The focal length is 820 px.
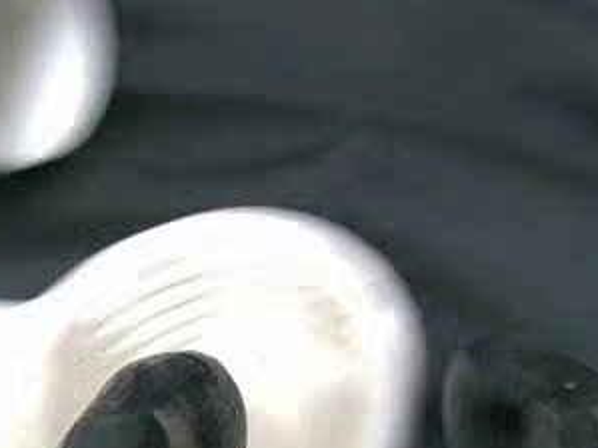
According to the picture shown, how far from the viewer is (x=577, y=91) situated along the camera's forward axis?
17.7 cm

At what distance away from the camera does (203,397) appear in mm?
89

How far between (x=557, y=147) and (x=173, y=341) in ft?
0.29

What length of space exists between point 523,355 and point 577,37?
0.373 feet

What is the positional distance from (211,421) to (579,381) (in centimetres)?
3.9

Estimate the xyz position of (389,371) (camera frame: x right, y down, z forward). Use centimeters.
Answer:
(1.4, 2.3, 12.4)

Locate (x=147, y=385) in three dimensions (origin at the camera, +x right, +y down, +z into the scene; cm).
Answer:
(-1.6, 1.7, 8.5)

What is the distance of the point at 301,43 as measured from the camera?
199mm

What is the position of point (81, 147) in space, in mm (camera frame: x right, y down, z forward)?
(-50, -18, 189)

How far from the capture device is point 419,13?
0.20 m

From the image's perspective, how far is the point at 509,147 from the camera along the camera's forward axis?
0.568 feet

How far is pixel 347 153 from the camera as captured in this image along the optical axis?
180 mm

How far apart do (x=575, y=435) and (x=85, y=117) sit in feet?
0.48

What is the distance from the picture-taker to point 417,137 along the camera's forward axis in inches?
7.04

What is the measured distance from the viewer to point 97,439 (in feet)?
0.23

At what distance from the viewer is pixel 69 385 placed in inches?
5.29

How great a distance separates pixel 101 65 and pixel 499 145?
0.09 m
